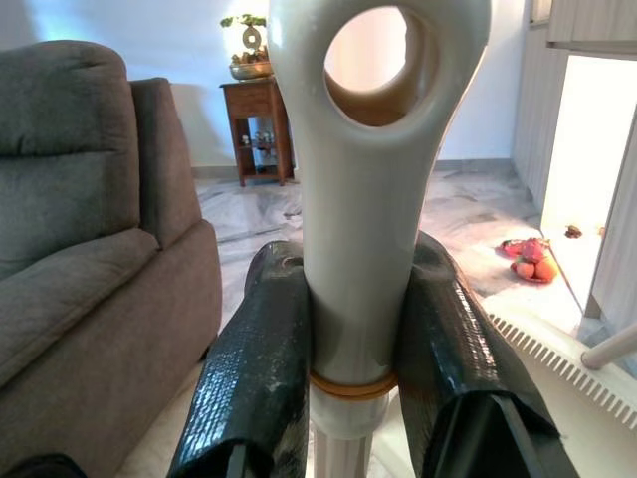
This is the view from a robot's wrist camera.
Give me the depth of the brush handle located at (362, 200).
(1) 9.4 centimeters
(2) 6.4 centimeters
2
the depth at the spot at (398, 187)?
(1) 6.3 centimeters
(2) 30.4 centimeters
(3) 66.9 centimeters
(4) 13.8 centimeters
1
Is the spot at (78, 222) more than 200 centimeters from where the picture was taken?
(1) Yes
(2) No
2
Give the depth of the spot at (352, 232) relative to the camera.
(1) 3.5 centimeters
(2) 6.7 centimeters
2
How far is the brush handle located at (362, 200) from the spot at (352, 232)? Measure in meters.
0.006 meters
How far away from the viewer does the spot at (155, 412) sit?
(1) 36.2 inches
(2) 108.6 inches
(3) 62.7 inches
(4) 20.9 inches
1
